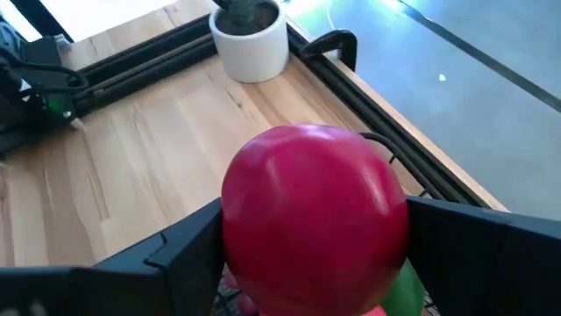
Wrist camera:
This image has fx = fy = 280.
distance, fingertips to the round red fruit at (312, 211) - 35 millimetres
